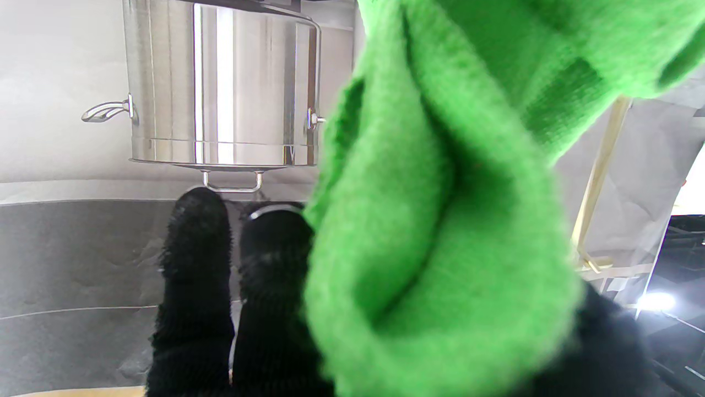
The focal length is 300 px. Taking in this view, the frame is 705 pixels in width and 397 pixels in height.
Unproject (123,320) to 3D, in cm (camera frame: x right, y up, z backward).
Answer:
(-35.0, -18.7, -47.4)

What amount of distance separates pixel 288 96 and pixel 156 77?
0.191 meters

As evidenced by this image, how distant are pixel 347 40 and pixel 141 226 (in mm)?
439

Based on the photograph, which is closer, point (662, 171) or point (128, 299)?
point (128, 299)

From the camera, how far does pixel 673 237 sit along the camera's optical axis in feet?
12.502

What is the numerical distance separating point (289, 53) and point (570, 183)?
737 millimetres

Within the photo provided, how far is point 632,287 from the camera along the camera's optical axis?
1015mm

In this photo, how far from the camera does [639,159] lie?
86.2 cm

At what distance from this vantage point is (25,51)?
1.196ft

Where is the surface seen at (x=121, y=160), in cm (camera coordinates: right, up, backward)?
(-32.6, 6.3, -43.8)

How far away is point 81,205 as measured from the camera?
1.412 feet

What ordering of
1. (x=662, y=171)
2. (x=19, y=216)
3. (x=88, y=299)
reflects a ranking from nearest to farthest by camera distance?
(x=19, y=216) < (x=88, y=299) < (x=662, y=171)

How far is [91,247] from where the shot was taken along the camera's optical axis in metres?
0.444

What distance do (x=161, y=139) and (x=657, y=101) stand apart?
121.8 centimetres

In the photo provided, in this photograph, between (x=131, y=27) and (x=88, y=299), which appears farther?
(x=88, y=299)

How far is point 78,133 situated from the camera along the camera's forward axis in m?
0.412

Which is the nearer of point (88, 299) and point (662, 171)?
point (88, 299)

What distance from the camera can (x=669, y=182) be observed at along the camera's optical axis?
920 mm

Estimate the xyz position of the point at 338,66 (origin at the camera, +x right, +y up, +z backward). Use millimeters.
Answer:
(-9, 224, -494)

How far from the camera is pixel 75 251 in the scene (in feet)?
1.439

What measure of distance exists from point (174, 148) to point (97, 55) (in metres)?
0.149

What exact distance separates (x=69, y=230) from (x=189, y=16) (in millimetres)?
356

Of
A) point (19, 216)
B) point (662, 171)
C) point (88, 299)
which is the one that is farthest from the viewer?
point (662, 171)
